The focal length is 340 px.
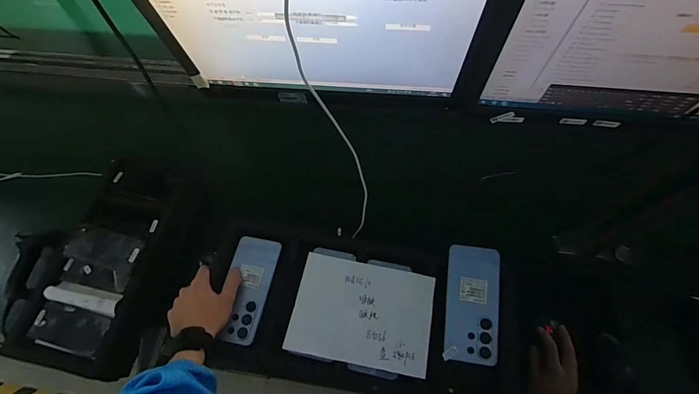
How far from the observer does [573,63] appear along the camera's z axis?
358 mm

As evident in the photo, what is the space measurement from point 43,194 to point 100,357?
91.0 cm

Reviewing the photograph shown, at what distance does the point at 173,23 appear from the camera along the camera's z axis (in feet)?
1.245

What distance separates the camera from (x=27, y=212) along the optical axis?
120.8cm

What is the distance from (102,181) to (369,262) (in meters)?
0.729

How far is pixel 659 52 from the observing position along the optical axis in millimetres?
325

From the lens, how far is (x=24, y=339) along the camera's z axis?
679mm

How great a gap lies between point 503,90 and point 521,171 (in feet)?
1.495

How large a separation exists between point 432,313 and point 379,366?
0.352 ft

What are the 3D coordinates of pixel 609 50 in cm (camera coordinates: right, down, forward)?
(25.9, -14.6, 33.5)

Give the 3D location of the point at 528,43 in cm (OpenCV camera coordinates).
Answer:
(18.4, -15.8, 34.6)

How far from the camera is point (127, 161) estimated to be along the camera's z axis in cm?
85.5

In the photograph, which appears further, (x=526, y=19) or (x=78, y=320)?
(x=78, y=320)

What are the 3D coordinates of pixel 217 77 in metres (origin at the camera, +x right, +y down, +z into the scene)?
(-0.182, -0.165, 0.465)

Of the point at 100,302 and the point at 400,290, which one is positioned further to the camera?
the point at 100,302

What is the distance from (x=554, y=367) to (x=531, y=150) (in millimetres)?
442

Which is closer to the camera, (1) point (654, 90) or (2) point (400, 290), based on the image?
(1) point (654, 90)

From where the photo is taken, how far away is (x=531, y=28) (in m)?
0.330

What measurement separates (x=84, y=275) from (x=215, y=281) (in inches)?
16.65

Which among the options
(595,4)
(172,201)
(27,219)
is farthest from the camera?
(27,219)

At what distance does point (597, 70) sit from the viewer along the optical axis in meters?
0.357

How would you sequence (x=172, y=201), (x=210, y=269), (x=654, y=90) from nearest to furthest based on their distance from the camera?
(x=654, y=90)
(x=210, y=269)
(x=172, y=201)

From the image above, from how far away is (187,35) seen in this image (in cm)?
39.8
